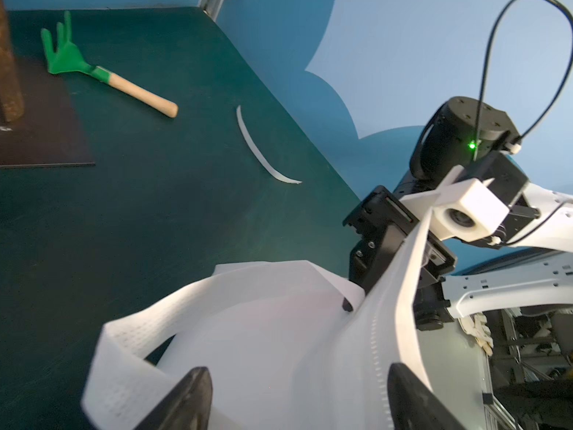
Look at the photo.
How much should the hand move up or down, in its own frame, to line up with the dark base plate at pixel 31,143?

4.4 cm up

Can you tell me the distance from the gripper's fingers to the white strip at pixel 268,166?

~42.7 cm

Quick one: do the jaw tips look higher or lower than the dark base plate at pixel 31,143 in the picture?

lower

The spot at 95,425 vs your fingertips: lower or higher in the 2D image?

lower

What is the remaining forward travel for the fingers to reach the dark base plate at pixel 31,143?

~21.3 cm

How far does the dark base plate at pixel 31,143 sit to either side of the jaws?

29.2 cm to the left

